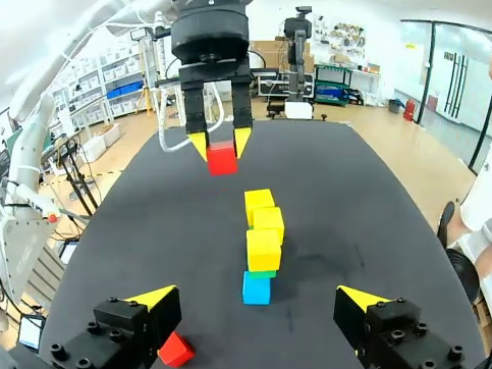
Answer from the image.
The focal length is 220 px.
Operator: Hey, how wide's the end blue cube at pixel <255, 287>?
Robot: 0.030 m.
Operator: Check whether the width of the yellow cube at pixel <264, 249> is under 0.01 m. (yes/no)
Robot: No.
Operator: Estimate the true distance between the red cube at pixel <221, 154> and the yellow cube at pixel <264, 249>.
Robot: 0.111 m.
